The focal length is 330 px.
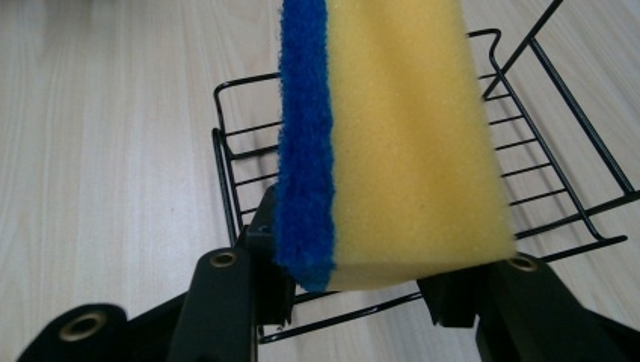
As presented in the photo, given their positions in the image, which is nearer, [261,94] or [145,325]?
[145,325]

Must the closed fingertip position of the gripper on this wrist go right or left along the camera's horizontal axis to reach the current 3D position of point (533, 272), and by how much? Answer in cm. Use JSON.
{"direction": "right", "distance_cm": 3.5}

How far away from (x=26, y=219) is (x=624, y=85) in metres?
0.47

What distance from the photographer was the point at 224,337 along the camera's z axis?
0.05 metres

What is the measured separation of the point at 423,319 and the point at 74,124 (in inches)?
11.42

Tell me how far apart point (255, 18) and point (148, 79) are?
107mm

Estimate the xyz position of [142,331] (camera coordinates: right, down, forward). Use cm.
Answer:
(-3.4, 2.9, 6.2)

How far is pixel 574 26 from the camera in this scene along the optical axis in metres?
0.29

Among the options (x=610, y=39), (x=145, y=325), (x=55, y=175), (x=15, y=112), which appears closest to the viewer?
(x=145, y=325)

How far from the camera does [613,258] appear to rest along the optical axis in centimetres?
21.3

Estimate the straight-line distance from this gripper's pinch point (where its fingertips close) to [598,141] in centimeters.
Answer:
15.7

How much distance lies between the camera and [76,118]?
255 mm

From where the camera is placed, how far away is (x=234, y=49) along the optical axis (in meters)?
0.28

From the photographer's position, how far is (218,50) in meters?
0.28

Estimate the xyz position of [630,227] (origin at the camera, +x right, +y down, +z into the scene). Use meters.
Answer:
(0.212, 0.031, 0.222)

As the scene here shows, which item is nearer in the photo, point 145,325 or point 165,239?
point 145,325

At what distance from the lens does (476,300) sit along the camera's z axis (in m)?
0.07

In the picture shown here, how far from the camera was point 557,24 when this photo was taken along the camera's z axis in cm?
29.4

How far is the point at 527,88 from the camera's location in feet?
0.87

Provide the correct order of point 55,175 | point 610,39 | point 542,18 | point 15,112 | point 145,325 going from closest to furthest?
point 145,325 → point 542,18 → point 55,175 → point 15,112 → point 610,39

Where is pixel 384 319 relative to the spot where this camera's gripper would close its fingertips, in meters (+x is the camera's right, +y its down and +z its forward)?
(0.031, 0.075, 0.087)

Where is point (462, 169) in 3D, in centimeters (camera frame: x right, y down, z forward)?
(2.6, -0.2, 5.8)

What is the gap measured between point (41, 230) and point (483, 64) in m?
0.36

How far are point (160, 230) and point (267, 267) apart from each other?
174 millimetres

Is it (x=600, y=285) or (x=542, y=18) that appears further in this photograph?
(x=600, y=285)

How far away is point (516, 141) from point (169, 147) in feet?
0.86

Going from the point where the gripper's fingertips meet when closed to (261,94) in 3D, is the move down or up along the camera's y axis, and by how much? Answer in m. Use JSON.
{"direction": "up", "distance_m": 0.078}
